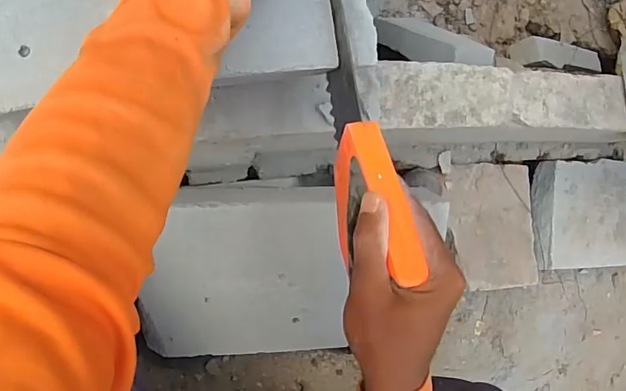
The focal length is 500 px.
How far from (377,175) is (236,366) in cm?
48.0

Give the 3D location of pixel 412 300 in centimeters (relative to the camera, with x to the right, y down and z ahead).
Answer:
(6.3, 6.3, 30.2)

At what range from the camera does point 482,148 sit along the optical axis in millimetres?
763

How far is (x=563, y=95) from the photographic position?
576 millimetres

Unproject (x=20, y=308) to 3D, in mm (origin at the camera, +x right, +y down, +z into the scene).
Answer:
(-95, 36, 139)

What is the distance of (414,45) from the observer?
2.253 feet

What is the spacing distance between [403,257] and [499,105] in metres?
0.324

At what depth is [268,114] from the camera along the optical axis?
468 millimetres

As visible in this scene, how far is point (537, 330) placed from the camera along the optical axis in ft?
2.824

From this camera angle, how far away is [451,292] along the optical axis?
30.4 centimetres

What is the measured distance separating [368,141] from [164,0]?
0.164m

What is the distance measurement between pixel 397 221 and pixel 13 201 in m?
0.229

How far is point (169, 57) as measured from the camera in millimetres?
230

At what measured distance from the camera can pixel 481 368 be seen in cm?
82.2

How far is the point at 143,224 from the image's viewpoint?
21.0 centimetres

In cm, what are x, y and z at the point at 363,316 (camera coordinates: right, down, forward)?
(3.3, 7.5, 30.9)
